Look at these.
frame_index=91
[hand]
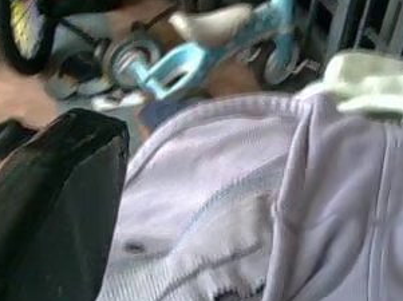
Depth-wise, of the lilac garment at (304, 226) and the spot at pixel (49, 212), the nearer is the spot at pixel (49, 212).
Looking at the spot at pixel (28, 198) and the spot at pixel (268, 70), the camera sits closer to the spot at pixel (28, 198).
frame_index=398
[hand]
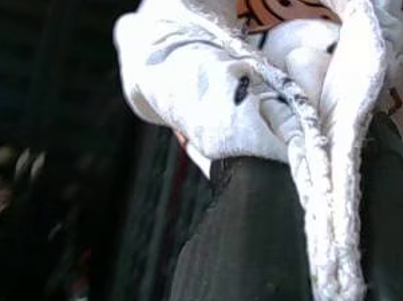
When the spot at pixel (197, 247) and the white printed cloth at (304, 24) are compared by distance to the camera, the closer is the spot at pixel (197, 247).
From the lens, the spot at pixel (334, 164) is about 6cm away.
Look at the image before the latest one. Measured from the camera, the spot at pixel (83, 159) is 8cm away.
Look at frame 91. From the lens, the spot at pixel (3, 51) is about 128cm away.
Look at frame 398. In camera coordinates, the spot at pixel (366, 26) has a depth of 7cm.
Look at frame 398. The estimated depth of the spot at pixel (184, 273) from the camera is 6cm.
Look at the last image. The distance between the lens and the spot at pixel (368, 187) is 6cm.
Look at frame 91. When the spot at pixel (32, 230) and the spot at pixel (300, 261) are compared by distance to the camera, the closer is the spot at pixel (32, 230).
